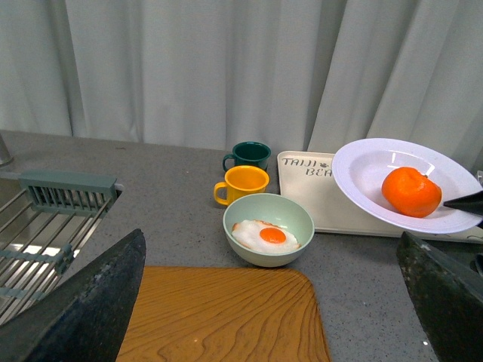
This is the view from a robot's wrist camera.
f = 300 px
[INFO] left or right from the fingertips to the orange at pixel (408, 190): right
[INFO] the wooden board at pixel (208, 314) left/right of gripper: left
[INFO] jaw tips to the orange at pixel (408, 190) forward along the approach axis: 30.0 cm
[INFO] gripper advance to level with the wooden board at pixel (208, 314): 15.4 cm
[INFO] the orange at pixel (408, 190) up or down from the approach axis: down
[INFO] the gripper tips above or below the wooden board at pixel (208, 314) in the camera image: above
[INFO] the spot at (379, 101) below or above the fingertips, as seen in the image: above
